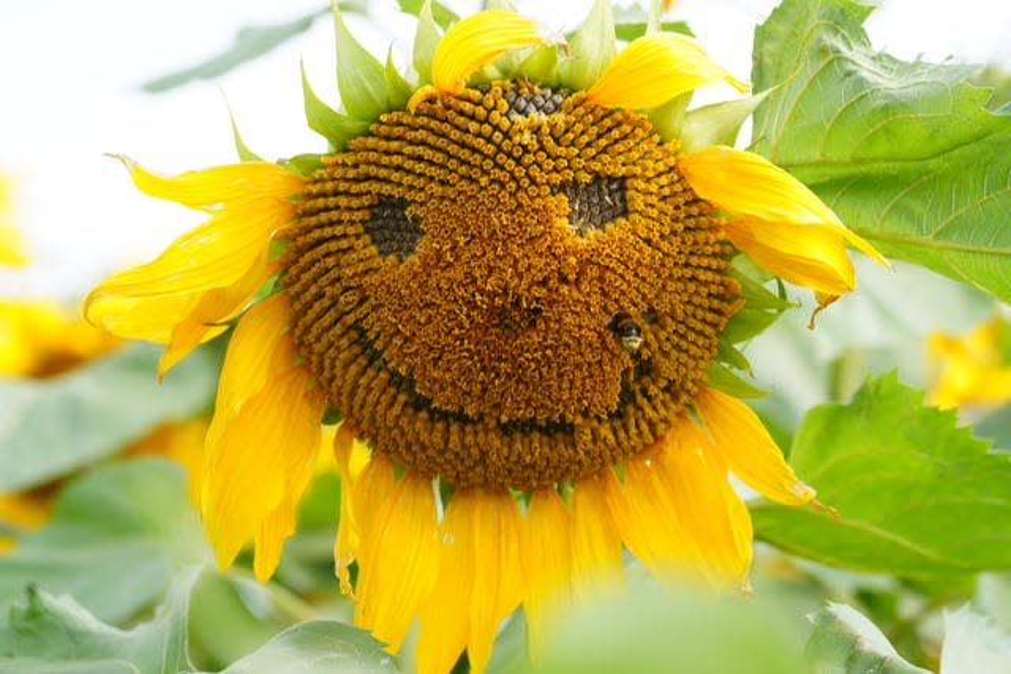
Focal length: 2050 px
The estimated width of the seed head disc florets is 149 mm.
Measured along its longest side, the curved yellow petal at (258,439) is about 98 mm.
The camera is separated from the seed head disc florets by 669 mm.
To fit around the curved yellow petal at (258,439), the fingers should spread 40 mm.
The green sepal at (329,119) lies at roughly 696 mm from the camera.
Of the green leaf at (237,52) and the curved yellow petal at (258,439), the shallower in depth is the curved yellow petal.
